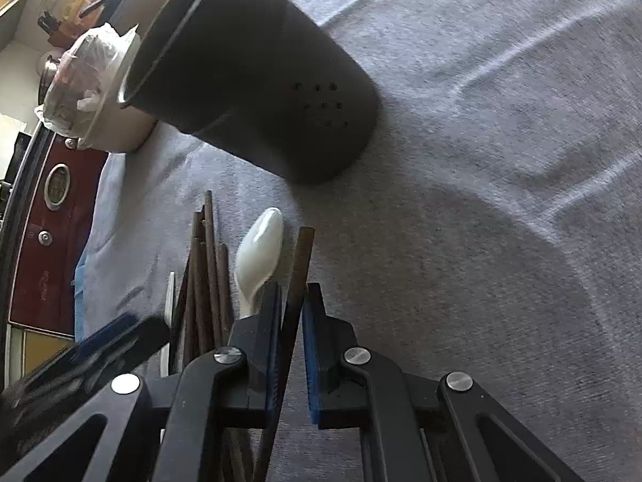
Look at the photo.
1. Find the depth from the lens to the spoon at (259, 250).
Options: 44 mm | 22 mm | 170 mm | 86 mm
170 mm
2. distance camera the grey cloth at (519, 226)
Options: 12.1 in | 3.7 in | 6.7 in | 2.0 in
3.7 in
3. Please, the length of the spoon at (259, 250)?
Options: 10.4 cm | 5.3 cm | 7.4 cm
5.3 cm
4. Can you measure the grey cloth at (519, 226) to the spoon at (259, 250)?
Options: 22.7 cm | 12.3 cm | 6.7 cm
12.3 cm
